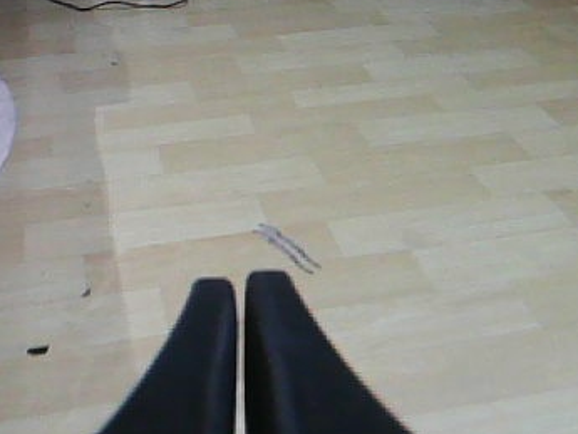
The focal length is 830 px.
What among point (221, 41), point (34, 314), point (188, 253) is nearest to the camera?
point (34, 314)

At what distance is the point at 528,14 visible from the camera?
2.681 metres

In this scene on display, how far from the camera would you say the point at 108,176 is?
1828 millimetres

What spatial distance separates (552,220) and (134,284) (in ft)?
2.823

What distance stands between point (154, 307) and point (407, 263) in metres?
0.490

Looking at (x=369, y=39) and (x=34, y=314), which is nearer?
(x=34, y=314)

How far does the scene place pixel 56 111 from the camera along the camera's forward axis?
2.061 m

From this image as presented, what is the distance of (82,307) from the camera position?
1.481 metres

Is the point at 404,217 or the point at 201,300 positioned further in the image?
the point at 404,217

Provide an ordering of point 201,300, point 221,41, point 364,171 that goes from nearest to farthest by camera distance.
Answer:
1. point 201,300
2. point 364,171
3. point 221,41

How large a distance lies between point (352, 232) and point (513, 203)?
0.369 m

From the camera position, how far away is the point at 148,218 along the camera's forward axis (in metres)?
1.709

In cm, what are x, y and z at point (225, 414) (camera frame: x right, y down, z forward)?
(-0.6, 2.0, 8.5)

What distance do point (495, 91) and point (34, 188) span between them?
1.218m

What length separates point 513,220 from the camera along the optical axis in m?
1.760

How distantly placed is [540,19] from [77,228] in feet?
5.544

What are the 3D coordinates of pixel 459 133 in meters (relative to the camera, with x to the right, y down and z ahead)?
(0.415, -0.204, 2.044)

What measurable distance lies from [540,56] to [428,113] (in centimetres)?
52.1

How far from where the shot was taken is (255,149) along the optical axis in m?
1.942

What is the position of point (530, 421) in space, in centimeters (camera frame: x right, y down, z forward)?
(36.4, 30.7, 134.2)

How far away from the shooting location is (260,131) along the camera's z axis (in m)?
2.018

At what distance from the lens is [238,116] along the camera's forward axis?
2070 millimetres

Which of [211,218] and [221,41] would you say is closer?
[211,218]
